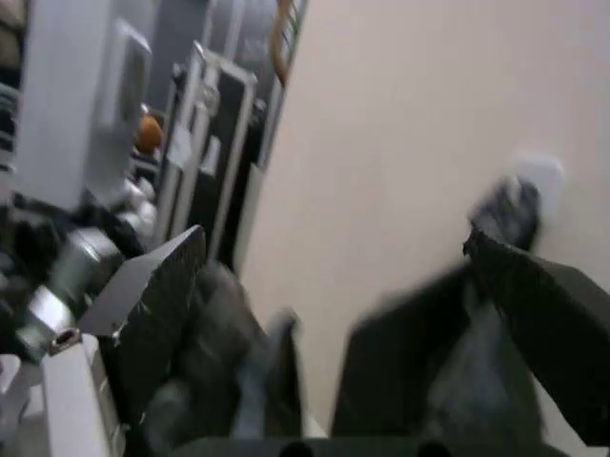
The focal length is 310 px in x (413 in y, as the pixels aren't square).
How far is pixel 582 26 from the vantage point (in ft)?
1.074

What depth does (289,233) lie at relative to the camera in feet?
2.343

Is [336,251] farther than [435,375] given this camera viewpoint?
Yes

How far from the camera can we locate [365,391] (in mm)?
385

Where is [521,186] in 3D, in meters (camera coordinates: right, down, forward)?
(0.232, -0.035, 0.320)

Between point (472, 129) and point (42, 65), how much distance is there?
1.654 m

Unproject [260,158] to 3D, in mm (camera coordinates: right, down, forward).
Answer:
(-197, -268, 1539)

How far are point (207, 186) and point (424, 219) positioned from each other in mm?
977

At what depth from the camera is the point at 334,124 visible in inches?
25.25

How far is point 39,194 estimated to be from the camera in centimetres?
137.5

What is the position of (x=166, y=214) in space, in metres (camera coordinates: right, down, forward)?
(-0.524, -0.046, 1.207)

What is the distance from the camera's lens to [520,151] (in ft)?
1.172

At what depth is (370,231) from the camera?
1.716ft

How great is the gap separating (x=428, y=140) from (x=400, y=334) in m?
0.223

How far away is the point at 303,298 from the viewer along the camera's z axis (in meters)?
0.637

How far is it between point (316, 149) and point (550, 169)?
42.9 centimetres

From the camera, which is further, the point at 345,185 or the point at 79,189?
the point at 79,189

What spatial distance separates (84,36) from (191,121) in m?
0.642

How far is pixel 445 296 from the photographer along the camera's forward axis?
14.16 inches

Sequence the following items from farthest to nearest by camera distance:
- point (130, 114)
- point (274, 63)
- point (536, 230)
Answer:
point (130, 114) → point (274, 63) → point (536, 230)

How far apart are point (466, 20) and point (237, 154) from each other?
96.7 cm

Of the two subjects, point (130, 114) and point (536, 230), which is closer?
point (536, 230)

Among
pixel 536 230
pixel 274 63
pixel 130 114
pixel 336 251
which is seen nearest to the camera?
pixel 536 230
